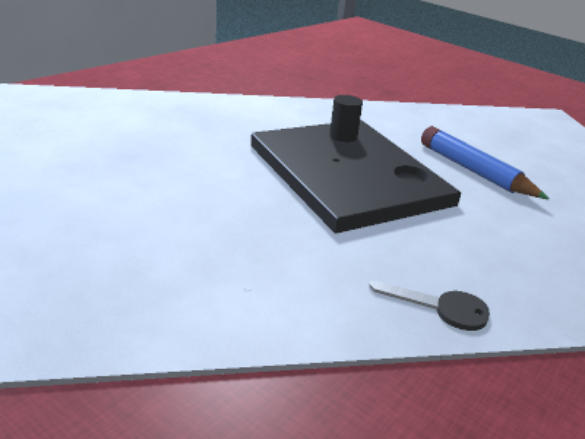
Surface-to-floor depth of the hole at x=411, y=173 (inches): 0.2
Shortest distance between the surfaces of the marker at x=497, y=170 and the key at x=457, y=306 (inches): 4.3
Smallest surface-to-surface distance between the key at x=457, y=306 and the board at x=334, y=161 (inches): 1.6
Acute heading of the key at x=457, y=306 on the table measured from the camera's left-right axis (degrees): 11
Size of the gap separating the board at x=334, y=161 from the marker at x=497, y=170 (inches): 1.1
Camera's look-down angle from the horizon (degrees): 32
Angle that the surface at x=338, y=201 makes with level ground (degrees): 0
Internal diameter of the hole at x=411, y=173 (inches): 0.8
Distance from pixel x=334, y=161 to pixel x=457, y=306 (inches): 5.0
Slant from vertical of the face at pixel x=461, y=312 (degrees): 90
